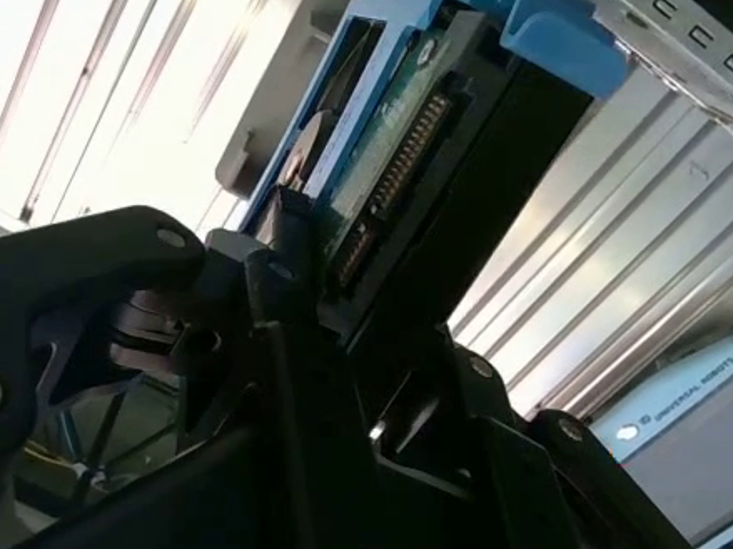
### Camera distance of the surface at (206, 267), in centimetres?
11.3 centimetres

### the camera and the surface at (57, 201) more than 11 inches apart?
Yes

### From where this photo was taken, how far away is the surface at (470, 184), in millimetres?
116 millimetres

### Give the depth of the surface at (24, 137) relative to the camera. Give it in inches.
19.0 inches

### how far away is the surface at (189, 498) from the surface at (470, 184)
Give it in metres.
0.071 metres

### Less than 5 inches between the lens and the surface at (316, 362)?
Yes

